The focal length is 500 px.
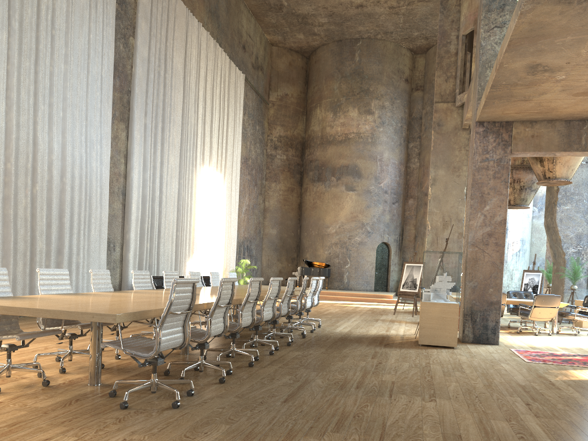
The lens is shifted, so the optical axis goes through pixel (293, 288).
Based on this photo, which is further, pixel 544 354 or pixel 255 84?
pixel 255 84

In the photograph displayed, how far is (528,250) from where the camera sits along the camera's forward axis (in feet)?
73.6

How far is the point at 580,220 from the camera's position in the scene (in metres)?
14.2

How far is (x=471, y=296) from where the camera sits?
8.84 m

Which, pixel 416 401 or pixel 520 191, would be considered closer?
pixel 416 401

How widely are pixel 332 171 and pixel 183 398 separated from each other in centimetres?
1987

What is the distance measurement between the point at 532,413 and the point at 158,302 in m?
3.50

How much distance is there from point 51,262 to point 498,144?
856 cm

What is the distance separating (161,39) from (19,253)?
7.59 metres

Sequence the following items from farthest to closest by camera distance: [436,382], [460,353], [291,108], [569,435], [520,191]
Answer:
[291,108], [520,191], [460,353], [436,382], [569,435]

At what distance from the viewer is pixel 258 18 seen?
21.1 m

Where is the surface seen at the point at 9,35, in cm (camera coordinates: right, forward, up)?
(-487, 863, 433)

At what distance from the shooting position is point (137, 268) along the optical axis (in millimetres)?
13101

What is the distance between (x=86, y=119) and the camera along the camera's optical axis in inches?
421

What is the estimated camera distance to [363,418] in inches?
155

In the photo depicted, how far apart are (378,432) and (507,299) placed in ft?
29.7

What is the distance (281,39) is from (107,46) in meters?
13.6

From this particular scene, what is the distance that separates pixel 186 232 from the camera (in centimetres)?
1560

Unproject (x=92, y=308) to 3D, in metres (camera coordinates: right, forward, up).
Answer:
(-1.54, 3.85, -0.15)

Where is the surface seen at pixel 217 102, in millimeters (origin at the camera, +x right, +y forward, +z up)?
(-2637, 17357, 6406)

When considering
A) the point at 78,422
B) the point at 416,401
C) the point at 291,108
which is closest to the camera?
the point at 78,422

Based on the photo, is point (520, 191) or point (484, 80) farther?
point (520, 191)

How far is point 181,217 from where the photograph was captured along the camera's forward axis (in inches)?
599
